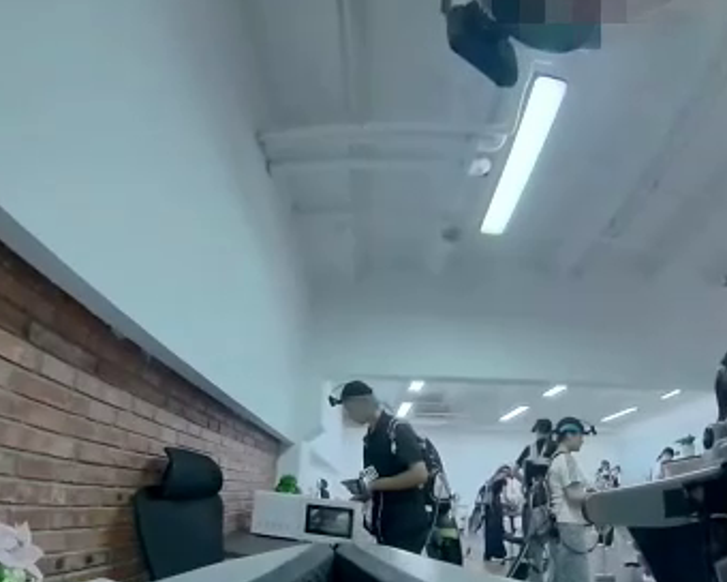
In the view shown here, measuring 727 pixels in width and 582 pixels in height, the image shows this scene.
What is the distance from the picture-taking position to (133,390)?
0.84 meters

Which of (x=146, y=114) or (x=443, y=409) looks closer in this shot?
(x=146, y=114)

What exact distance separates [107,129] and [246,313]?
1.08 m

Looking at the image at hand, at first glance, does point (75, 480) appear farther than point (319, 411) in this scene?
No

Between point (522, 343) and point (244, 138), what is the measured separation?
2.86 meters

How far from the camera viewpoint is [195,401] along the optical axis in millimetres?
1232

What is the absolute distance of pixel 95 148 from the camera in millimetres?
594

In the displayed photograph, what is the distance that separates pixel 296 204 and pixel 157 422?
2.06 m

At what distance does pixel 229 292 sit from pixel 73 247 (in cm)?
85.2

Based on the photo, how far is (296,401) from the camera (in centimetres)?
278.4

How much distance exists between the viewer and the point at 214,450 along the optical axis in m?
1.35

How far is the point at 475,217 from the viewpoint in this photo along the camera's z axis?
270.6cm

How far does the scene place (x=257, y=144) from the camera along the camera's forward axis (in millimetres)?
1792

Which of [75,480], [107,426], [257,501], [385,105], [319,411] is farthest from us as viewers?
[319,411]

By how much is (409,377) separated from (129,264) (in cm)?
260.2

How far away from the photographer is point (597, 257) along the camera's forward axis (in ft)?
10.23

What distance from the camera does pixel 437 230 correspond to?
2846mm

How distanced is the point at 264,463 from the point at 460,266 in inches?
107.73

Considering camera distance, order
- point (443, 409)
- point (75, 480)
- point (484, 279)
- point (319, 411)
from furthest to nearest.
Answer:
point (443, 409)
point (484, 279)
point (319, 411)
point (75, 480)

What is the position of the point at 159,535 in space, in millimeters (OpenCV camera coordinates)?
(-608, 694, 647)

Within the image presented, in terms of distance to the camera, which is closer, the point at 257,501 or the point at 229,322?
the point at 229,322

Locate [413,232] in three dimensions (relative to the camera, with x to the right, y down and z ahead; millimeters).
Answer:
(439, -522, 2915)

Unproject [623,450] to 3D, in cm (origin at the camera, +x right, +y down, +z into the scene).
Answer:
(397.7, 207.2, 376.2)
